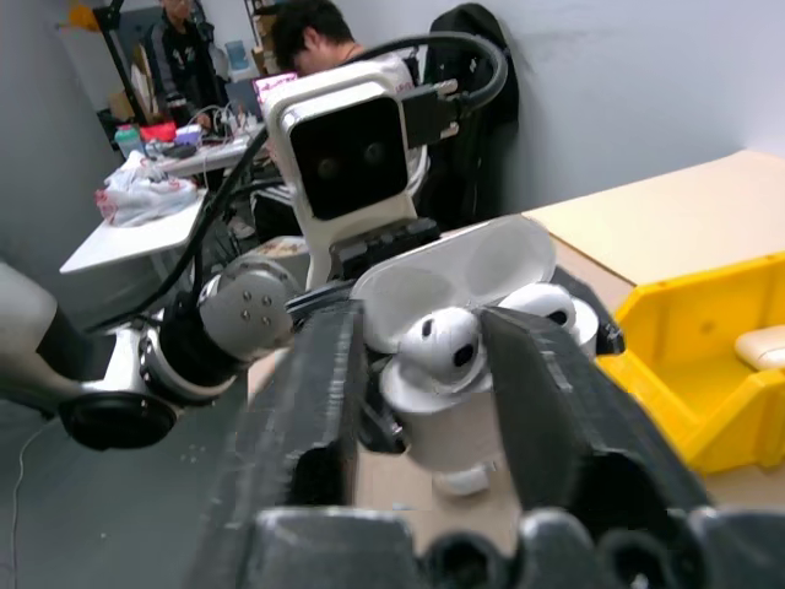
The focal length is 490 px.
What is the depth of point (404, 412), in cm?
11.9
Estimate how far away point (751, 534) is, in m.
0.047
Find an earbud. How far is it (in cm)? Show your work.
Position in the image: (443, 344)
Edges: (429, 376), (465, 311)
Apparent span = √((465 - 429)² + (376 - 311)²) = 74 px
Physical span ≈ 1.8 cm
Distance from the camera = focal length × physical span / apparent span = 490 × 1.8 / 74 = 11.9 cm
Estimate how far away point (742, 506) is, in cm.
26.2
